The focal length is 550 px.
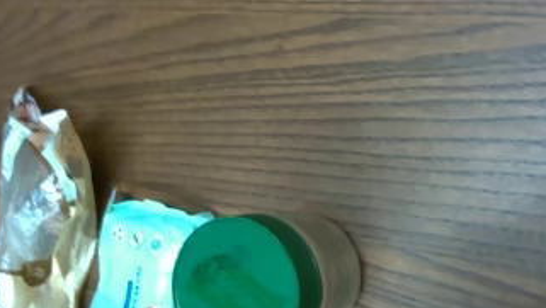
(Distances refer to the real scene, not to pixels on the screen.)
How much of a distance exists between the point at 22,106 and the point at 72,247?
114 millimetres

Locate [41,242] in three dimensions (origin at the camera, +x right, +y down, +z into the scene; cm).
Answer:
(-15.6, 6.0, 36.2)

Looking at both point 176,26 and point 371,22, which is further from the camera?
point 176,26

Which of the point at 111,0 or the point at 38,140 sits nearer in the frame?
the point at 38,140

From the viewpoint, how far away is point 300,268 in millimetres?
230

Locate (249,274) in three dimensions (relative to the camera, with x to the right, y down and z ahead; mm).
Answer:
(-10, 52, 235)

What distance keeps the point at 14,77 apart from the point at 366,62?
295 mm

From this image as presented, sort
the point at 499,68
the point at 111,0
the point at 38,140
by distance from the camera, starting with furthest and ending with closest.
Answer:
1. the point at 111,0
2. the point at 38,140
3. the point at 499,68

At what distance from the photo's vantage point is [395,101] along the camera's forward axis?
0.978ft

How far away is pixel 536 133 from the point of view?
0.266m

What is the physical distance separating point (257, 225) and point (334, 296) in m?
0.056

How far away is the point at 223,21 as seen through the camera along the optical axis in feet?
1.160

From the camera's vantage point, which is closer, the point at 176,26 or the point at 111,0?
the point at 176,26

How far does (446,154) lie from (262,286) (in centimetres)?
11.9

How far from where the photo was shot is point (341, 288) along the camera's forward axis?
0.265m

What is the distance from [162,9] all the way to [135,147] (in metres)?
0.095

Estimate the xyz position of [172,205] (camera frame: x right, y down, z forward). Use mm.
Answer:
(-66, 34, 359)

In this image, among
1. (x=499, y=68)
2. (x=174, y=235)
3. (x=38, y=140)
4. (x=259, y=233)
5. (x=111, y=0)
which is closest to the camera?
(x=259, y=233)

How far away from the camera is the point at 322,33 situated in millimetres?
321

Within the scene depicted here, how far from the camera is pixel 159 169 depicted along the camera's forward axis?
1.206ft

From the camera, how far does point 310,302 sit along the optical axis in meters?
0.234

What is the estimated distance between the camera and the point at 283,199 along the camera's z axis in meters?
0.323

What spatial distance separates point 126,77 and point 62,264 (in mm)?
138
